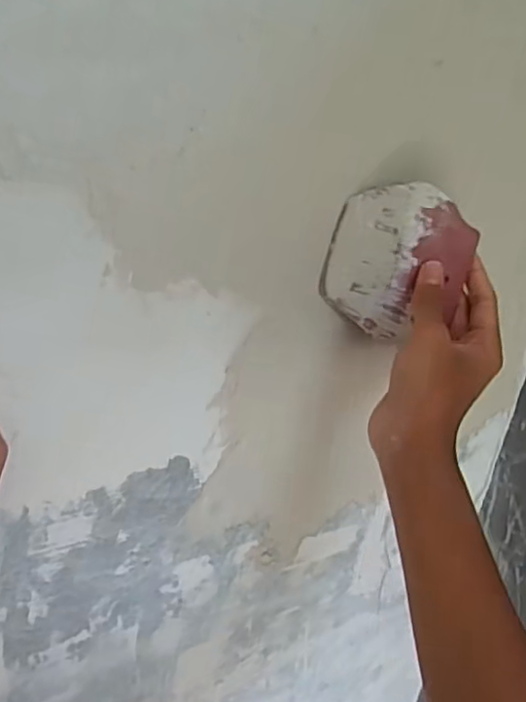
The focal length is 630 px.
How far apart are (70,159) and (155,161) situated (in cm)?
4.4

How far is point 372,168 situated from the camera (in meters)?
0.409

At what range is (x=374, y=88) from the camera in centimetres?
38.9

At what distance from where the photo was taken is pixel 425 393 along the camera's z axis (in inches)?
14.68

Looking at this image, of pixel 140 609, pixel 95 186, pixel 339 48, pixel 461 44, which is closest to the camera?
pixel 95 186

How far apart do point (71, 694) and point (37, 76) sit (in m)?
0.414

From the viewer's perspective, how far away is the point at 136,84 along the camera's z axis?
318mm

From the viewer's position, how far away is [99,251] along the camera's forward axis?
341 millimetres

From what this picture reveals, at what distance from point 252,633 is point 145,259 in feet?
1.155

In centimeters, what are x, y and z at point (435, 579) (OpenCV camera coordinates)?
(9.8, 12.9, 34.6)

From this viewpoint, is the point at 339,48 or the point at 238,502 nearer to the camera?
the point at 339,48

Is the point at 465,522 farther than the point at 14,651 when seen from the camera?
No

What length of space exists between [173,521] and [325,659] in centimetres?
28.2

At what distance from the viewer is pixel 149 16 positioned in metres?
0.308

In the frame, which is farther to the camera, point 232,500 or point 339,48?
point 232,500

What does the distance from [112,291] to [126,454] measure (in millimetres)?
111

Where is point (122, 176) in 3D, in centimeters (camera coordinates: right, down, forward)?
(-7.3, -8.9, 33.3)

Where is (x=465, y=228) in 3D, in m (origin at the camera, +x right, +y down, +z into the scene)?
(0.133, -0.079, 0.416)

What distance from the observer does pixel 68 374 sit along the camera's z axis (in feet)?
1.180

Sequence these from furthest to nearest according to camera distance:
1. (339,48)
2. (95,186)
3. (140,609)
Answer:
(140,609) → (339,48) → (95,186)

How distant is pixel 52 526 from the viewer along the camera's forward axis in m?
0.390

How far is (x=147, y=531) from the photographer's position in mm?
431

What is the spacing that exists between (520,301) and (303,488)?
0.799 feet
